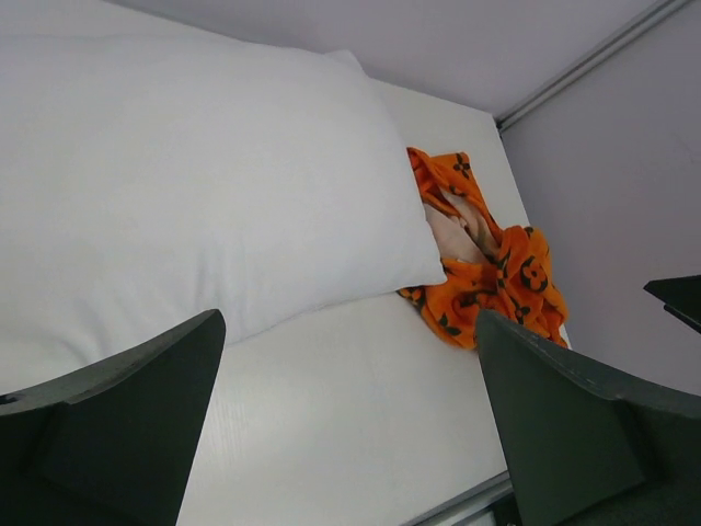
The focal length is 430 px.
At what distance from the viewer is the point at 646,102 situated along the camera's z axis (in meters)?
0.798

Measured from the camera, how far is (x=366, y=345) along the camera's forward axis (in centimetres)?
58.1

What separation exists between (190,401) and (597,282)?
94.0 centimetres

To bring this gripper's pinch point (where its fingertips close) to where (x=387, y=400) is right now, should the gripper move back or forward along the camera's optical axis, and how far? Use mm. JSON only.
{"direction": "forward", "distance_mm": 421}

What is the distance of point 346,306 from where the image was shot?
58.5 cm

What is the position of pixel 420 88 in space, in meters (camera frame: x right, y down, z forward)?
(0.163, -0.367, 0.860)

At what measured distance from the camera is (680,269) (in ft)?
2.471

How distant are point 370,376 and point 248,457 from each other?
187 mm

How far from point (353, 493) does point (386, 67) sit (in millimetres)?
693

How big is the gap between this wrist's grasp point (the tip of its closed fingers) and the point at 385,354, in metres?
0.458

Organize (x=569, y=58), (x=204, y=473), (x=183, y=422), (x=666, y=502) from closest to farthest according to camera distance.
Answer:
(x=666, y=502) < (x=183, y=422) < (x=204, y=473) < (x=569, y=58)

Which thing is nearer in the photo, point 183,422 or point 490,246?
point 183,422

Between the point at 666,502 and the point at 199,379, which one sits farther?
the point at 199,379

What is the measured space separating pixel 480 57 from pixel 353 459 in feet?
2.418

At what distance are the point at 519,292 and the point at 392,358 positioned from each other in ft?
0.795

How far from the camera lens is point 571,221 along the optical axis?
914mm

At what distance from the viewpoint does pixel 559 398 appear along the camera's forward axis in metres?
0.090

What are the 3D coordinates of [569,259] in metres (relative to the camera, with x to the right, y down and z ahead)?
(0.497, -0.026, 0.916)

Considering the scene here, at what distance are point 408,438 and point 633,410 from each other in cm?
54.4

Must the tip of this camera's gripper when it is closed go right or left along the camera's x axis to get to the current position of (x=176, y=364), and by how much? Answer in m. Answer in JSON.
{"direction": "left", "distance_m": 0.041}

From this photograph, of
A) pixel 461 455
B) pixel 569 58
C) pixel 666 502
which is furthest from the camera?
pixel 569 58

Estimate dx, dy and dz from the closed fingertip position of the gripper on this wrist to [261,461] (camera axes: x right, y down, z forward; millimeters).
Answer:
(-81, 186, 311)

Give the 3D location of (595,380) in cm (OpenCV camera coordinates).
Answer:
(5.1, 2.2, 8.5)

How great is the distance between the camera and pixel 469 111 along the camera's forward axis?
0.943 m

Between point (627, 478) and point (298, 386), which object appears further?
point (298, 386)

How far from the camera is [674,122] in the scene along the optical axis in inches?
30.04

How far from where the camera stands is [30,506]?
2.65 inches
